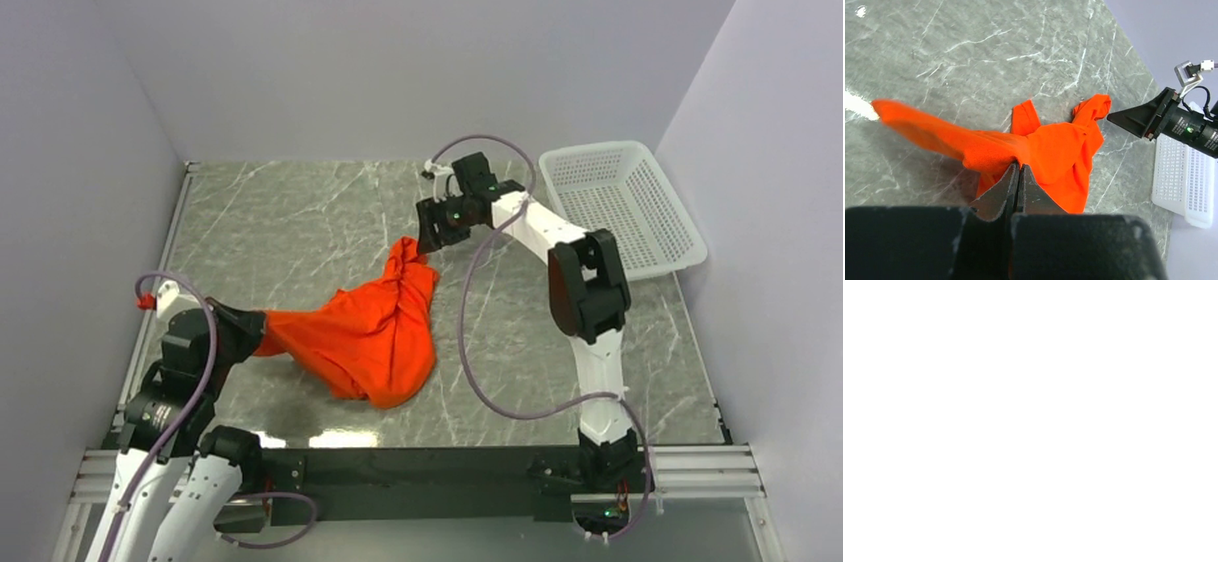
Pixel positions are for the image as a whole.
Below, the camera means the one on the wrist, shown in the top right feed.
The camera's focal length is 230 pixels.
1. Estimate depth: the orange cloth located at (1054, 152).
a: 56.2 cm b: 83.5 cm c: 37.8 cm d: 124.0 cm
c
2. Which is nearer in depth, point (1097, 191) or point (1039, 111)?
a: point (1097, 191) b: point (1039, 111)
b
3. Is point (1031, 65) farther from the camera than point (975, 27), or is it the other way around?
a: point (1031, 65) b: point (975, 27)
a
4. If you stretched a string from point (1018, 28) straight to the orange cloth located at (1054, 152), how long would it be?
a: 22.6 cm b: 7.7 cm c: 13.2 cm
a
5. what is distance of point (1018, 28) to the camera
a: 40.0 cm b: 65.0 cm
a
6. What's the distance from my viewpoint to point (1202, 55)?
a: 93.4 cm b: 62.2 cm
b
